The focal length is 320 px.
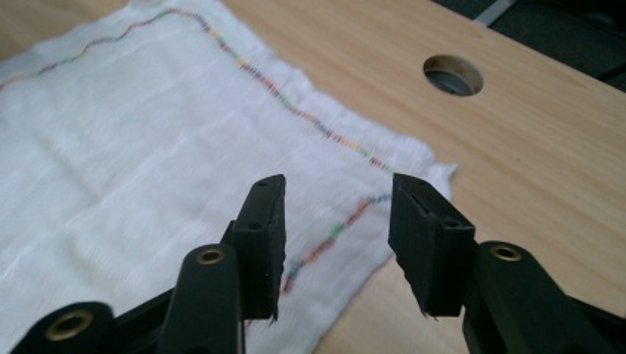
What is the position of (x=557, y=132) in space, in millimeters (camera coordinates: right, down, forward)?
(180, -33, 235)

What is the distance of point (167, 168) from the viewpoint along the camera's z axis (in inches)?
7.52

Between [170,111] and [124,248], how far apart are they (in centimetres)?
9.5

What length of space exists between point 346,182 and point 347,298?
0.223ft

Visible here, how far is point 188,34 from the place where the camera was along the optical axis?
0.841 ft

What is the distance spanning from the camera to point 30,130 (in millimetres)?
196

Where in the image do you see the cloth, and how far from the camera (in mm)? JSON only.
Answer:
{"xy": [353, 192], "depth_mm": 193}

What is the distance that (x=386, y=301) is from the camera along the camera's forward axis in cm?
16.1

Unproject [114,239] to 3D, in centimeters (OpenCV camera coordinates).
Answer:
(-10.3, 3.3, 16.6)

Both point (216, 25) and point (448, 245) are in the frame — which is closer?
point (448, 245)

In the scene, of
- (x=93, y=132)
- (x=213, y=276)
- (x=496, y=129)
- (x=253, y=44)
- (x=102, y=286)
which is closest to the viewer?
(x=213, y=276)

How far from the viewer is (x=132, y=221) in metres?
0.172

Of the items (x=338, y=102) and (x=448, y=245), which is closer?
(x=448, y=245)

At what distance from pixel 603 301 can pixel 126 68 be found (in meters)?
0.330

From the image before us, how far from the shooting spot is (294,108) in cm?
22.4

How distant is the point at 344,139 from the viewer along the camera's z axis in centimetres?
21.4

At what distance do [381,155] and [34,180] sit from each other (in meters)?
0.204

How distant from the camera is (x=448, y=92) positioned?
254mm
